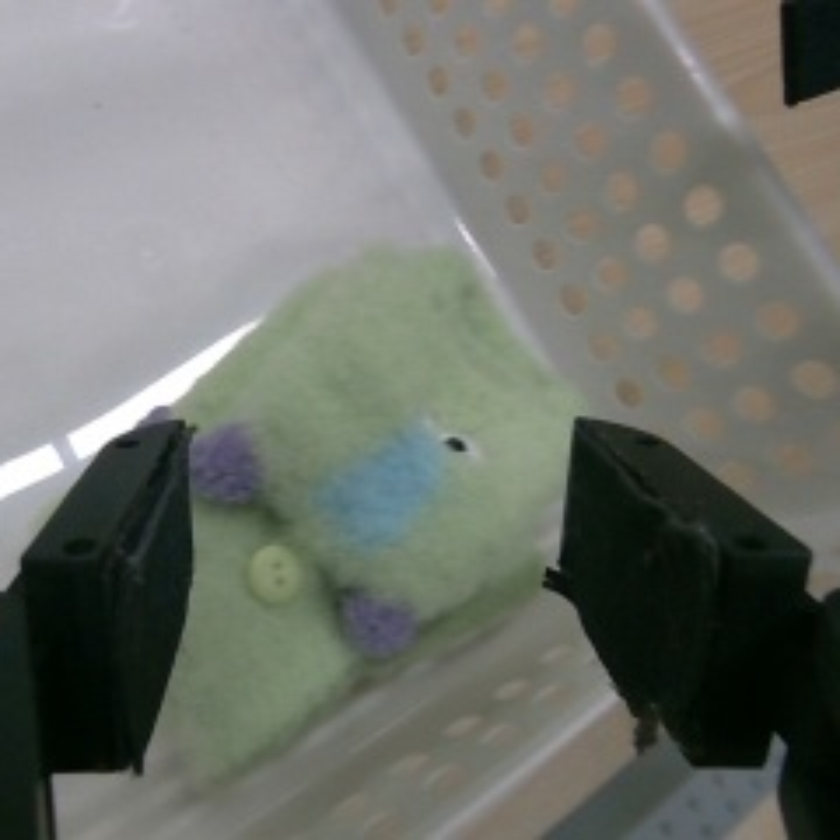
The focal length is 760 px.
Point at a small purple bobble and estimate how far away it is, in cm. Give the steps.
Pixel: (222, 453)
Edges: (225, 425), (225, 502)
Size in the image = 502 - 425 = 77 px
True size ≈ 1.4 cm
Depth = focal length · true size / size in the image = 760 · 1.4 / 77 = 13.8 cm
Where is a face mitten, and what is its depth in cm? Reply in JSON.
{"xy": [379, 414], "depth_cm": 14.6}
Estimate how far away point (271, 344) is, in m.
0.15
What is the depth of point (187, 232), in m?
0.20
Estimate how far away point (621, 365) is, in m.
0.21
